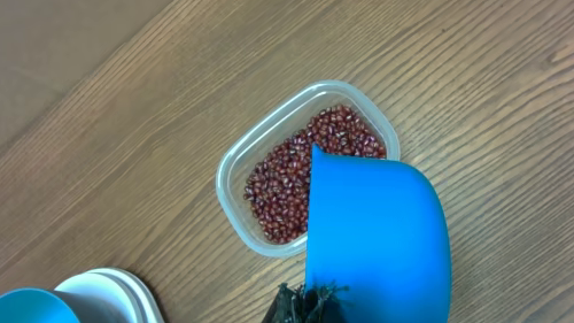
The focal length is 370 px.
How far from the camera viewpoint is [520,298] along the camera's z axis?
0.298m

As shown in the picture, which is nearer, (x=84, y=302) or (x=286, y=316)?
(x=286, y=316)

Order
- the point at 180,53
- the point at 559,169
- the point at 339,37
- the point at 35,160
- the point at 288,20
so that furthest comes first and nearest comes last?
the point at 35,160, the point at 180,53, the point at 288,20, the point at 339,37, the point at 559,169

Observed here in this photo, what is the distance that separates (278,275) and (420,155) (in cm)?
18.6

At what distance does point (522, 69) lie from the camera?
1.120 ft

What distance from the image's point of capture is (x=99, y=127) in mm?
511

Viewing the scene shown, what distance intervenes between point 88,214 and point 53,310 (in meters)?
0.125

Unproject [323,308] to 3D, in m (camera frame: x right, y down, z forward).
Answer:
(0.008, 0.031, 0.078)

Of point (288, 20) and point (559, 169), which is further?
point (288, 20)

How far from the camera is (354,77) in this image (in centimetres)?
40.1

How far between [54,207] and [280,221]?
0.341m

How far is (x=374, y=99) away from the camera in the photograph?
0.387 m

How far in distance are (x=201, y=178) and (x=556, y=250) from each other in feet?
1.184

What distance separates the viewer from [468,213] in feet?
1.079

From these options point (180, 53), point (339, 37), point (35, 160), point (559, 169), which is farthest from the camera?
point (35, 160)

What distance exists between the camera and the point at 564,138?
0.315 m

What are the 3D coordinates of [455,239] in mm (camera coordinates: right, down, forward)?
(154, 71, 327)

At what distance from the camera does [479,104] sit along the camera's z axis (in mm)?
348

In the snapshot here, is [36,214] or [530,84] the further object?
[36,214]

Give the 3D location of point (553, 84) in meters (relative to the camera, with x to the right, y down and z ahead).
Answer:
(0.249, -0.072, 0.329)

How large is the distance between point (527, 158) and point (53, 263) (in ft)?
1.811

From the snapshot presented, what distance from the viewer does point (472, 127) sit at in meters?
0.346

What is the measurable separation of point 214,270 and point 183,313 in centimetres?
5.7
